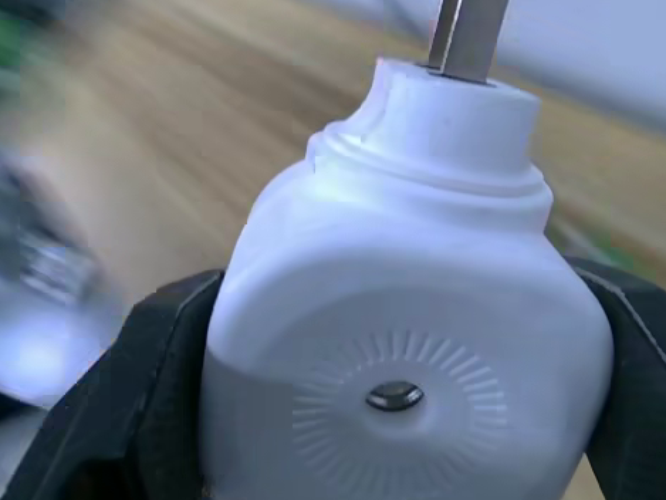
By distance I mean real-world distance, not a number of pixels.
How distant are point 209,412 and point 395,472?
2.8 centimetres

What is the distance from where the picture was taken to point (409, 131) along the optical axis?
0.070 meters

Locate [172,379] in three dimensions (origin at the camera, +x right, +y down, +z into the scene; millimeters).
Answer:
(-20, 16, 70)

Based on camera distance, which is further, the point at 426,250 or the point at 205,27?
the point at 205,27

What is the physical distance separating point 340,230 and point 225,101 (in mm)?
404

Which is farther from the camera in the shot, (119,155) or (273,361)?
(119,155)

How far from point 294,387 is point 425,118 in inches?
1.52

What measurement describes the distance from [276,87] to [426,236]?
0.379 meters

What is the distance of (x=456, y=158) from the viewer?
0.228 feet

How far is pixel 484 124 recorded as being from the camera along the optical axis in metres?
0.068

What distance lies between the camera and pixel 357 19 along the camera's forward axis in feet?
1.351

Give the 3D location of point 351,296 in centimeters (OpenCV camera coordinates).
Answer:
(0.2, 0.6, 6.9)

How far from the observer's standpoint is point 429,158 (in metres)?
0.070

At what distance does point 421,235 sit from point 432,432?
0.029 metres

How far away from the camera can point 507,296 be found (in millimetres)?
70

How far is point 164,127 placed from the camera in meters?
0.468

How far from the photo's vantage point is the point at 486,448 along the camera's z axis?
79mm

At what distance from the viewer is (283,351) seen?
0.236 ft

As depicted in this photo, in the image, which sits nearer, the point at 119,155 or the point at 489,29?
the point at 489,29

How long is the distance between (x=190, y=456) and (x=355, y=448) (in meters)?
0.023

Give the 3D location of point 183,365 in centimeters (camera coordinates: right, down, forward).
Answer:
(-2.0, 1.5, 7.5)
